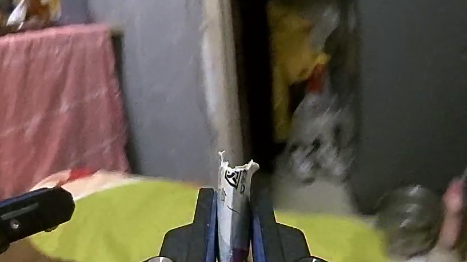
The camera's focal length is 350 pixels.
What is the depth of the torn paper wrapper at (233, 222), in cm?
10.3
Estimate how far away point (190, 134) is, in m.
0.835
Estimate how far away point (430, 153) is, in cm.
102.3
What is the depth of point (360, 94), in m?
1.048
